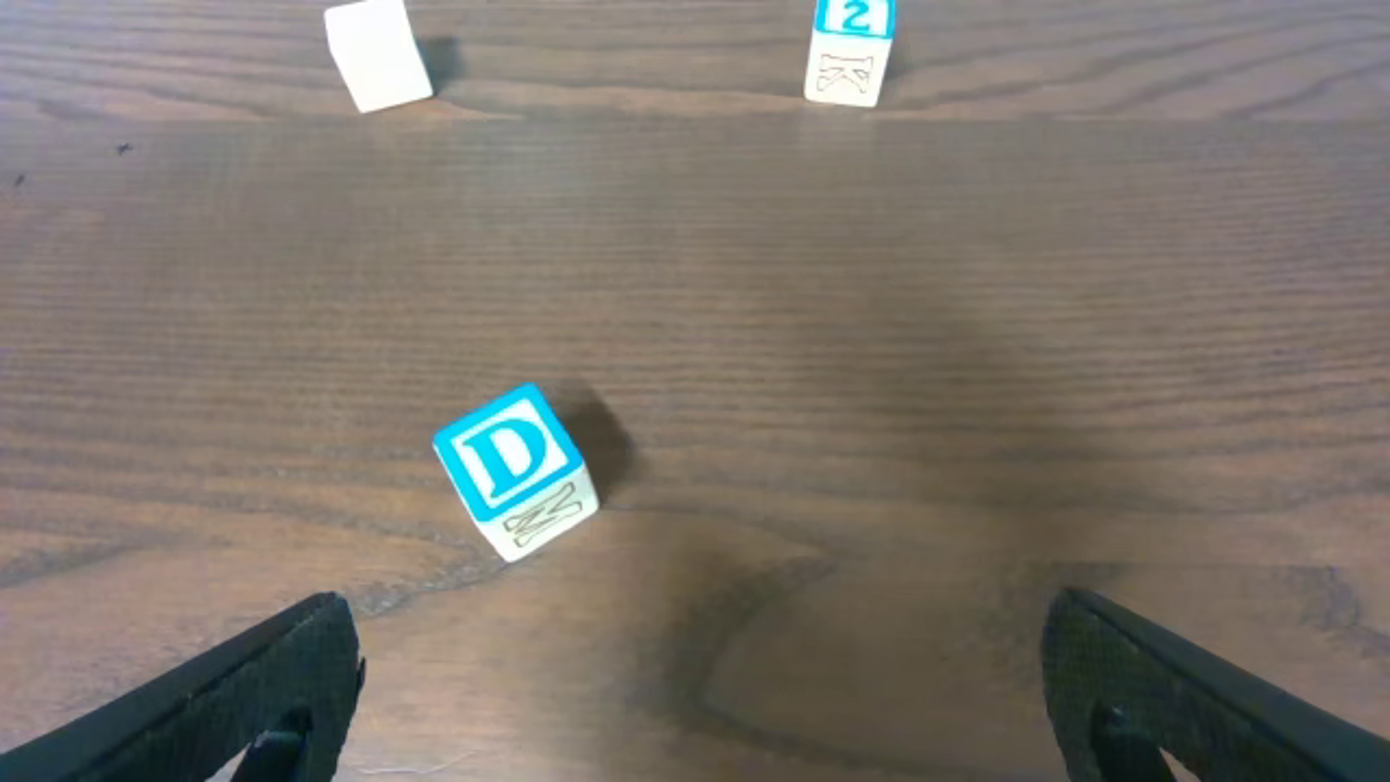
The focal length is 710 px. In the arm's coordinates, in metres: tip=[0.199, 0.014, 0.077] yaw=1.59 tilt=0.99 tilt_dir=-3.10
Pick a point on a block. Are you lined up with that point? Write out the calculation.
Block: at (509, 455)
Spot straight below the gripper: (699, 729)
Error right in the image ~ -0.047 m
Error up in the image ~ 0.059 m
Image right, in the arm's axes = (cos(yaw), sin(yaw)) = (cos(1.59), sin(1.59)) = (-0.019, 1.000)
Image up, in the arm's axes = (-sin(yaw), cos(yaw)) = (-1.000, -0.019)
Move = error right * image right + error up * image up = -0.047 * (-0.019, 1.000) + 0.059 * (-1.000, -0.019) = (-0.058, -0.048) m
New position = tip + move = (0.199, 0.014) + (-0.058, -0.048) = (0.141, -0.034) m
Distance to move = sqrt((-0.058)**2 + (-0.048)**2) = 0.075 m
Lined up (within 0.02 m)? 0.075 >= 0.02, so no
